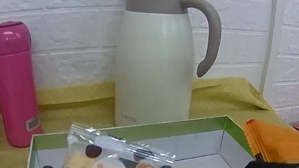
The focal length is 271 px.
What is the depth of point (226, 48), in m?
0.54
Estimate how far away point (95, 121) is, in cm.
49.6
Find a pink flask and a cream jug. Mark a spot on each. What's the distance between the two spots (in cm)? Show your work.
Pink flask: at (14, 83), depth ~ 38.9 cm
Cream jug: at (154, 54), depth ~ 38.6 cm
Difference across the image ~ 21.4 cm
Depth difference = 38.9 - 38.6 = 0.3 cm
Distance = sqrt(difference across the image**2 + depth difference**2) = sqrt(21.4**2 + 0.3**2) = 21.4 cm
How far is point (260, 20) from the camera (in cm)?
52.5
